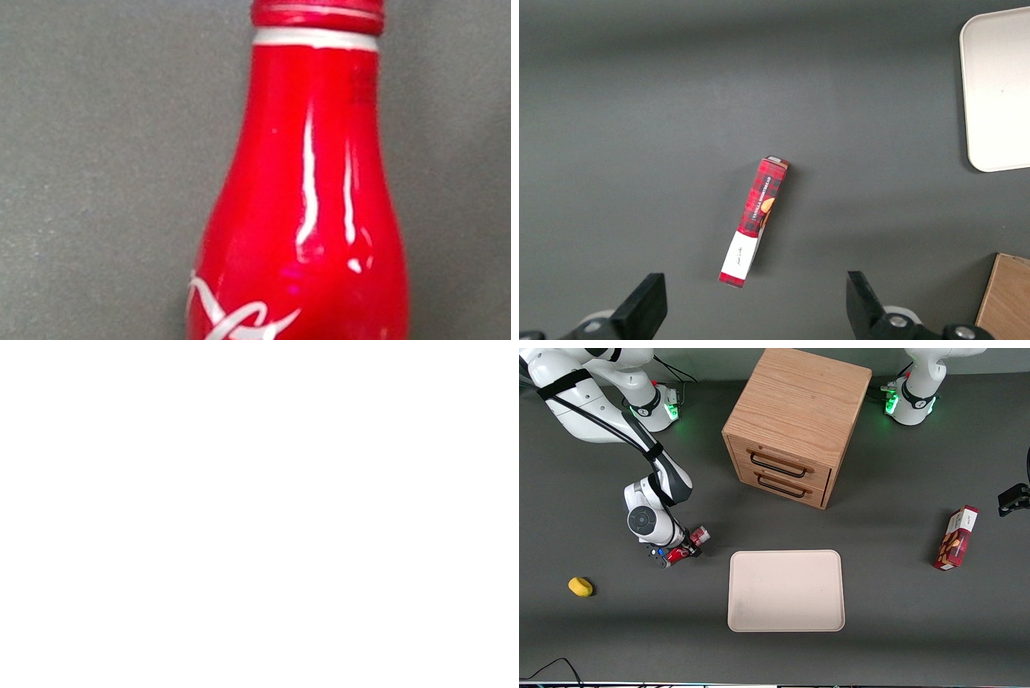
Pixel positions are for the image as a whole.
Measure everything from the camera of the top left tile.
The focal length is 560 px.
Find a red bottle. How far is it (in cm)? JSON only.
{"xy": [303, 243], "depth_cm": 10.3}
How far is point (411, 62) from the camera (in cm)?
14.4
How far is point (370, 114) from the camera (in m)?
0.110
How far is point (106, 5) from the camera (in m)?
0.138
